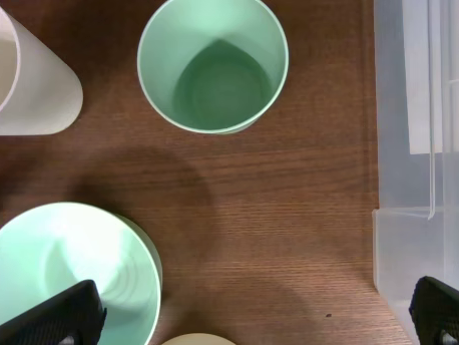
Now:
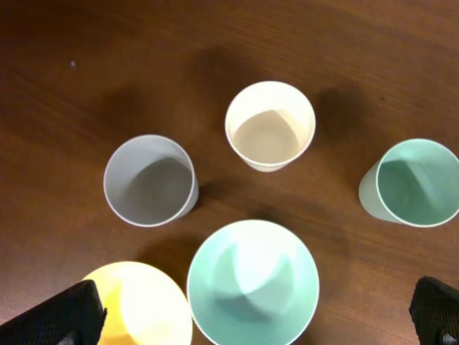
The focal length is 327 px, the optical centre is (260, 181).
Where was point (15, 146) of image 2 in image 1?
out of view
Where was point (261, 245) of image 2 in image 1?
[91, 229]
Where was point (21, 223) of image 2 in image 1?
out of view
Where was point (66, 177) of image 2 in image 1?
out of view
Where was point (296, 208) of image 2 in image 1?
[120, 163]
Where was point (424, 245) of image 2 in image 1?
[304, 144]
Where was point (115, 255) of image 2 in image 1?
out of view
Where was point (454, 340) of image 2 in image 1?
on the gripper
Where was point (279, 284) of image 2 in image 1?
[135, 268]
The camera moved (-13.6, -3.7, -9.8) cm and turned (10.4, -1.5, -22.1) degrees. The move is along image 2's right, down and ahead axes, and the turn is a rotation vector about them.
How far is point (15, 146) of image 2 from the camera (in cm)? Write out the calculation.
Same point in image 1: out of view, so can't triangulate
Estimated depth ≈ 36.5 cm
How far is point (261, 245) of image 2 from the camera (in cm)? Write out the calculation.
Same point in image 1: (91, 229)
Lens distortion: small
With the camera's turn undone = (91, 229) rotated by (-10.4, 1.5, 22.1) degrees = (80, 222)
Shift in x = 80 - 261 = -181 px
Pixels from centre = 80 - 260 = -180 px
Depth = (focal length * move right - pixels from centre * move ahead) / shift = (327 * (-13.6) - (-180) * (-9.8)) / (-181) = (-4447.2 - 1764) / (-181) = -6211.2 / (-181) = 34.3 cm
